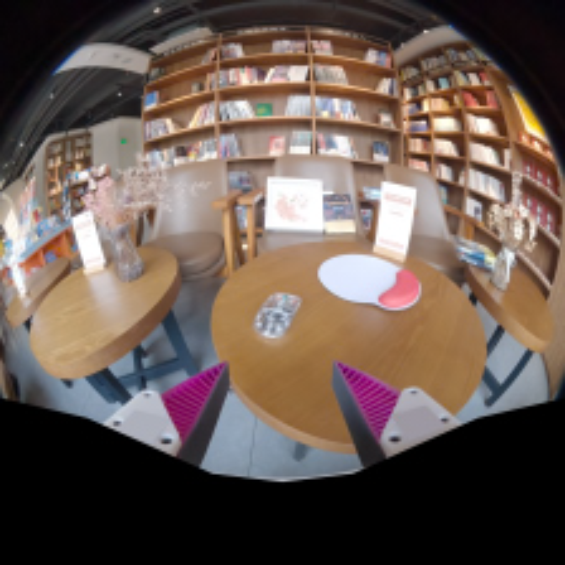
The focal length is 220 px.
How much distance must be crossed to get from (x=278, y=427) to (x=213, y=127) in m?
2.319

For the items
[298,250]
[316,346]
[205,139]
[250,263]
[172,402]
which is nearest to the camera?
[172,402]

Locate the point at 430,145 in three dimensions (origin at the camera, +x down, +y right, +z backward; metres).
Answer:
(-2.184, 2.354, -2.373)

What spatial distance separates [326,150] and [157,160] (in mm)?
1696

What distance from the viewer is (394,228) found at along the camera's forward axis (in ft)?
1.881

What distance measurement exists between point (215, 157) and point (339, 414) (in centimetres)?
220.0

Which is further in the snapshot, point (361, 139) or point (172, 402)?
point (361, 139)

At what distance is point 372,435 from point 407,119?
14.713 ft

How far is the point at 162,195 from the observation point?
0.443 m

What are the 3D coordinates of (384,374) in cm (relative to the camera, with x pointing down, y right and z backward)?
(13.5, 14.8, -27.7)

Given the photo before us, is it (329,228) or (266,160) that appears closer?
(329,228)

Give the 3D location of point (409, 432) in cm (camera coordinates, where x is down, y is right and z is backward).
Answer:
(6.2, 5.2, -6.2)

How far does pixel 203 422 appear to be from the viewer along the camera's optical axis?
0.088 metres

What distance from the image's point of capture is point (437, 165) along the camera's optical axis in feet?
7.588

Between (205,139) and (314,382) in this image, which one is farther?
(205,139)

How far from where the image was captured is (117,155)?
3.847 m

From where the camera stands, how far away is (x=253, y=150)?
1977 millimetres

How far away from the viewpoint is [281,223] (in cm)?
107.8

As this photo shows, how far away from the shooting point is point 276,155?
6.281ft

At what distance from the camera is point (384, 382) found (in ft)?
0.872

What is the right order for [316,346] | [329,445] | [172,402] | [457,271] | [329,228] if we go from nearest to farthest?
[172,402] < [329,445] < [316,346] < [457,271] < [329,228]

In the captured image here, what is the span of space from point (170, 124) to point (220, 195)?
1411mm

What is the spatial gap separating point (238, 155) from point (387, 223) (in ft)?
5.738
